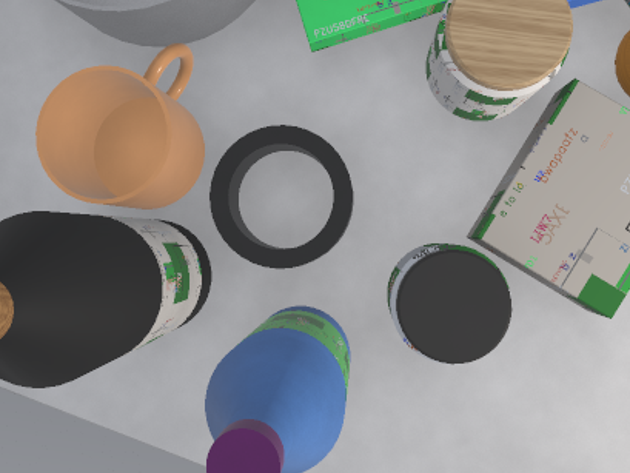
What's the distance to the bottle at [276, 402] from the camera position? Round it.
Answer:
The camera is separated from the bottle at [276, 402] by 39cm.
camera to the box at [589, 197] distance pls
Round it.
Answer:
From the viewpoint of this photo, the box at [589, 197] is 56cm away.
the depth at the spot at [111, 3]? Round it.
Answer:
The spot at [111, 3] lies at roughly 63cm from the camera.
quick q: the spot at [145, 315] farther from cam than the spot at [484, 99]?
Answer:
no
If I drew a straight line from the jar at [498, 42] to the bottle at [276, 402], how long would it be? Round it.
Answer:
A string stretched from the jar at [498, 42] to the bottle at [276, 402] would measure 26cm.
